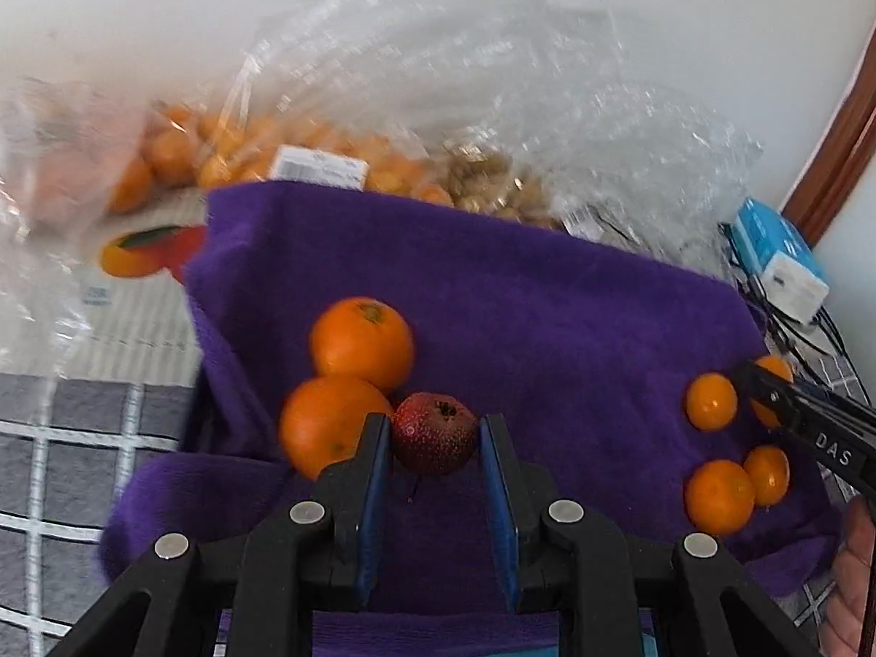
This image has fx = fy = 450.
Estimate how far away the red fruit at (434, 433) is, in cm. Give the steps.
Physical span ≈ 2.2 cm
Edges: (433, 475), (436, 393)
Span in pixels = sqrt((436 - 433)^2 + (475 - 393)^2) = 82 px
Depth = focal length * physical span / span in pixels = 450 * 2.2 / 82 = 12.1 cm
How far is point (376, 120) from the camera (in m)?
0.274
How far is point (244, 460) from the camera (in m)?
0.136
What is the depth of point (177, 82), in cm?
26.8
